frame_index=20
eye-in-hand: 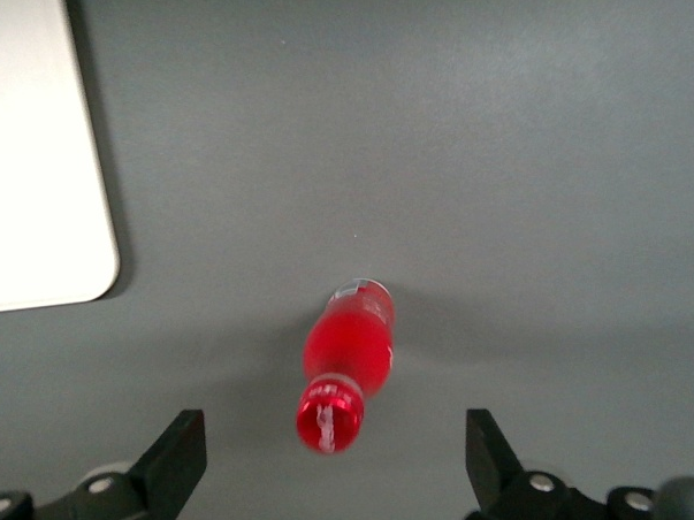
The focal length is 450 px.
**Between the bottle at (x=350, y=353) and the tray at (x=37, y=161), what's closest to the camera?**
Closer: the bottle

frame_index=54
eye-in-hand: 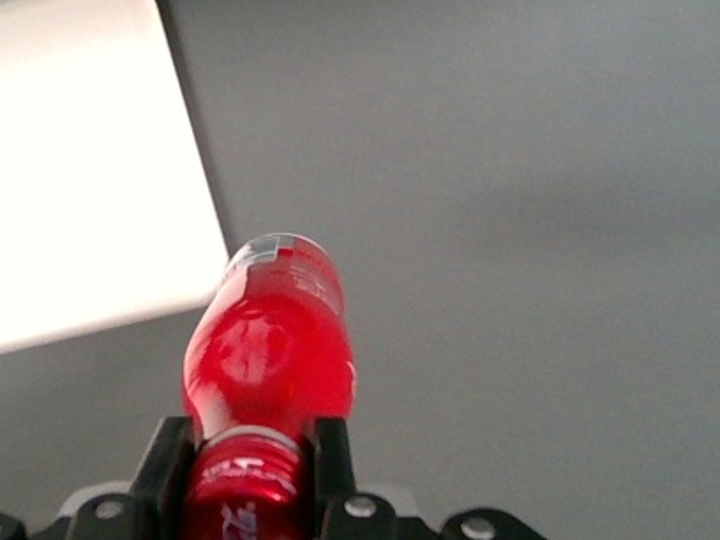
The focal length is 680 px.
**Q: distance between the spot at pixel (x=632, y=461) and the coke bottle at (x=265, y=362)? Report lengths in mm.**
518 mm

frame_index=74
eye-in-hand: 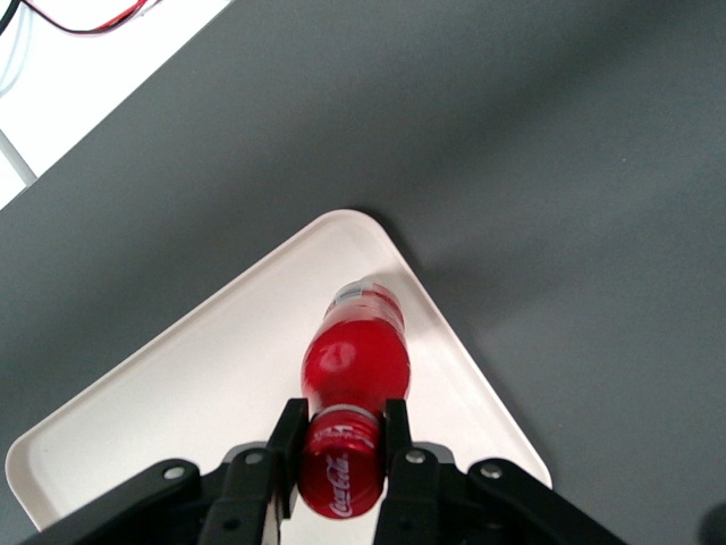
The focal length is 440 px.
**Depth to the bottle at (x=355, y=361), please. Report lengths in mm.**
About 165 mm.

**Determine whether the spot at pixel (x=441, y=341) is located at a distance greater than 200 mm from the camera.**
Yes

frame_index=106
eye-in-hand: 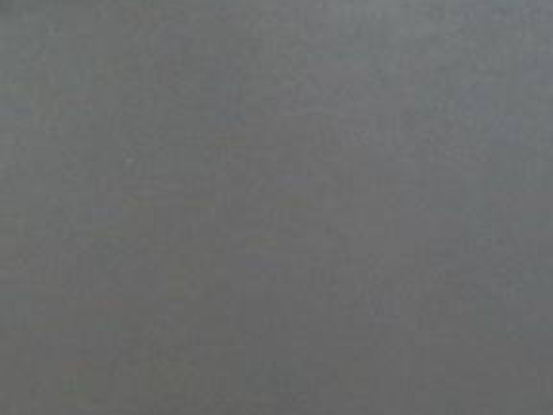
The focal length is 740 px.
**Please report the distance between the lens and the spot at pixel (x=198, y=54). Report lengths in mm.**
The depth is 550 mm.

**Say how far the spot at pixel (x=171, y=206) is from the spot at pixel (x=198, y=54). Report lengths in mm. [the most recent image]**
Close to 111 mm.

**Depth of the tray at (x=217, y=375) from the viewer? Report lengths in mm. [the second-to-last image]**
Estimated at 329 mm.

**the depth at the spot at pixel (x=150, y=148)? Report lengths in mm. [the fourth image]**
About 553 mm from the camera.

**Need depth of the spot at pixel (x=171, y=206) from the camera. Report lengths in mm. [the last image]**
I'd estimate 555 mm.

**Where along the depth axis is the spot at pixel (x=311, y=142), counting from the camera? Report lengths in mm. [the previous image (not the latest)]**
The spot at pixel (x=311, y=142) sits about 309 mm away.

